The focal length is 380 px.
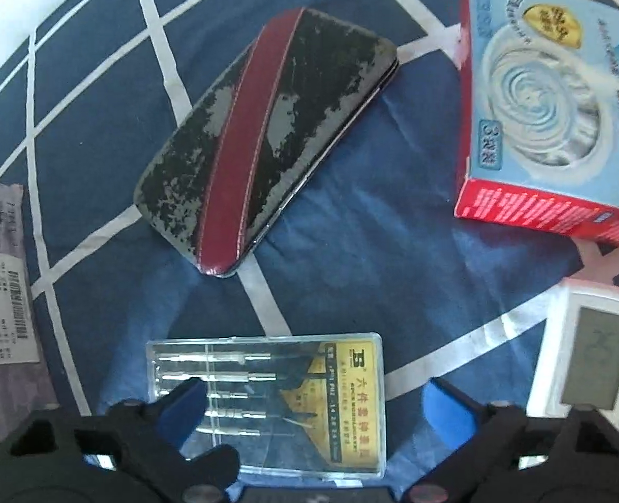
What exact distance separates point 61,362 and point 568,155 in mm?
307

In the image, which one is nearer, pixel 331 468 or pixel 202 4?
pixel 331 468

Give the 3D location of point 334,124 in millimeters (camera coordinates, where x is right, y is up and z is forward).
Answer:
(11, 59, 170)

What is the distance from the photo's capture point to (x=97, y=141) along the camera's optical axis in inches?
9.49

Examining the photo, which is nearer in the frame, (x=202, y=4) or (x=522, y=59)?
(x=522, y=59)

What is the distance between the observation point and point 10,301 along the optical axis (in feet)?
0.709

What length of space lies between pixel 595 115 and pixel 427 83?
0.093 metres

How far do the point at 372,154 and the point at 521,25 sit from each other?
0.315 feet

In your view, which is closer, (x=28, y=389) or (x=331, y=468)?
(x=331, y=468)

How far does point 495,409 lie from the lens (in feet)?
0.279

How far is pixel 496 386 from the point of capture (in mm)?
150

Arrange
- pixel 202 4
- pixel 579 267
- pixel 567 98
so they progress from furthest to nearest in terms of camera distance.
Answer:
pixel 202 4, pixel 579 267, pixel 567 98

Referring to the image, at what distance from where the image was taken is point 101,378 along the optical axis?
8.23 inches

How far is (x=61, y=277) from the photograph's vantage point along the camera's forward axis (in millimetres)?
232

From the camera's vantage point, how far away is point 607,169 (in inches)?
4.15

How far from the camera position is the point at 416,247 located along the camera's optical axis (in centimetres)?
17.0

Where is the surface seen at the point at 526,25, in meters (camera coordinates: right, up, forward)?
(0.088, 0.097, 0.121)

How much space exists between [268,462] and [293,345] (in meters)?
0.061

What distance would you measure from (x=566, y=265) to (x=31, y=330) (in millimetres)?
336

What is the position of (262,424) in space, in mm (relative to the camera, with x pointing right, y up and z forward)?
(-22, -82, 168)

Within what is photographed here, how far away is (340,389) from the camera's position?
0.163 metres

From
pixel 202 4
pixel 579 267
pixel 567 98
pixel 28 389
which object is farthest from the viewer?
pixel 202 4

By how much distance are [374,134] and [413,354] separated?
4.23 inches
